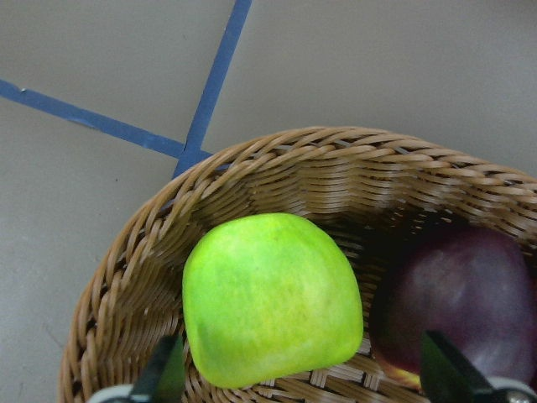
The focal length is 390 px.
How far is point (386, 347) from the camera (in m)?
0.184
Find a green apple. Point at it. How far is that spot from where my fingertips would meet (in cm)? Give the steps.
Where the fingertips would meet: at (298, 342), depth ≈ 16.0 cm
Green apple: at (273, 304), depth ≈ 15.6 cm
Forward = object depth − fingertip depth = 15.6 − 16.0 = -0.4 cm
Right of the fingertips ≈ -1.1 cm
Down from the fingertips ≈ -1.7 cm
Distance = √(forward² + right² + down²) = √((-0.4)² + (-1.1)² + (-1.7)²) = 2.1 cm
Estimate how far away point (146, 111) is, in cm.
23.9
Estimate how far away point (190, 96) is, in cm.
24.2
